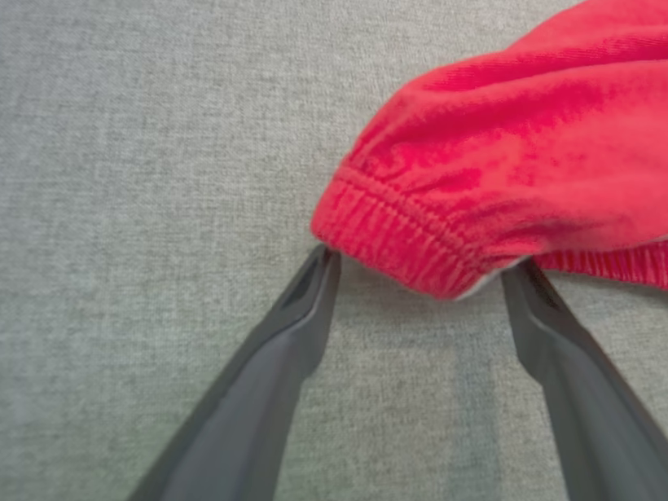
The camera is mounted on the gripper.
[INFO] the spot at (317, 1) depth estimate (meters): 0.157
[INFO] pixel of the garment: (573, 142)
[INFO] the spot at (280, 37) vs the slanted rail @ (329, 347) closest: Not in view.
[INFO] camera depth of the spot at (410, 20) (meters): 0.159
